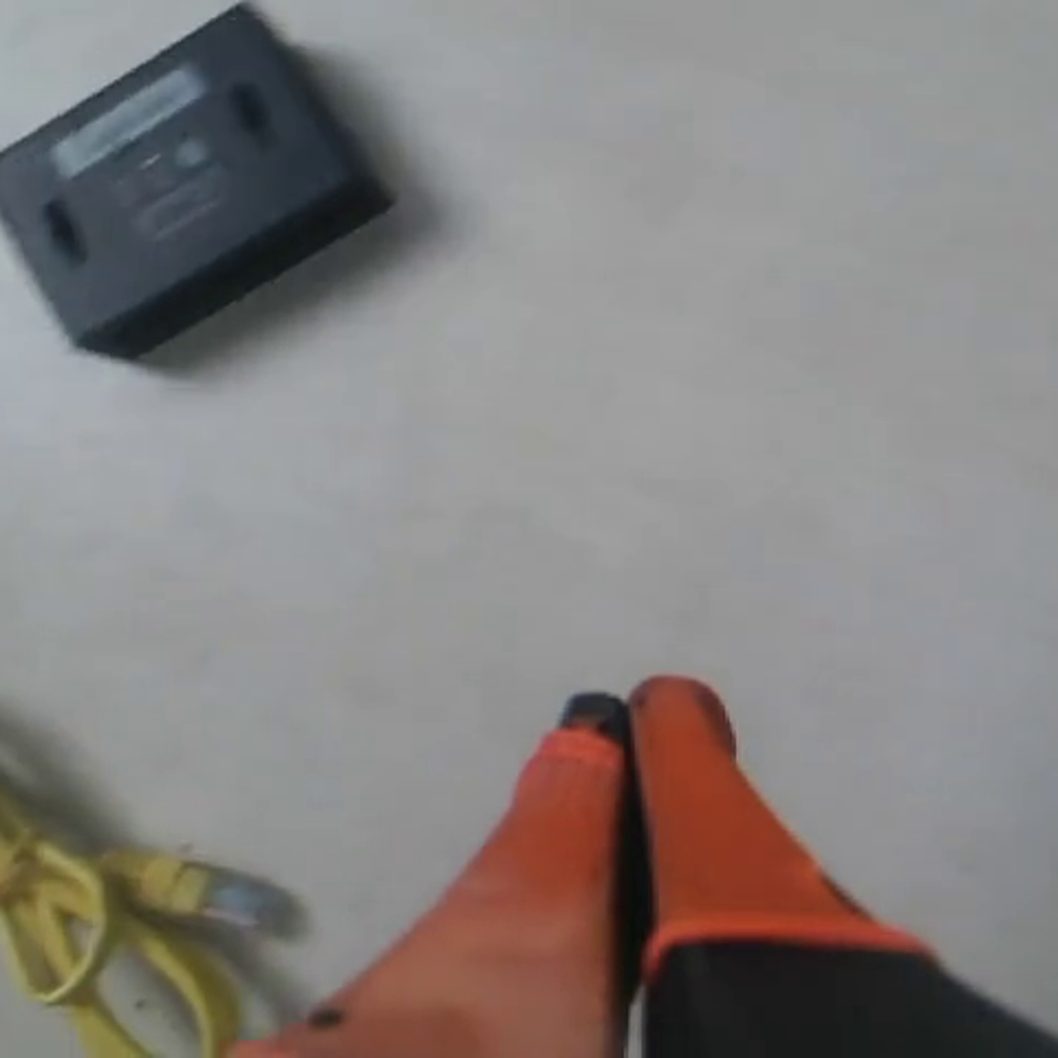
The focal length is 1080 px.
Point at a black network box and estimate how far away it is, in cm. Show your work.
Position in the image: (179, 179)
Edge pixels: (36, 279), (324, 99)
Size in the image = sqrt((324 - 36)**2 + (279 - 99)**2) = 340 px
Actual size ~ 8.0 cm
Distance = focal length * actual size / size in the image = 1080 * 8.0 / 340 = 25.4 cm
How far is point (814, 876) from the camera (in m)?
0.079
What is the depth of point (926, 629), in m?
0.258
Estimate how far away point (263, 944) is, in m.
0.268
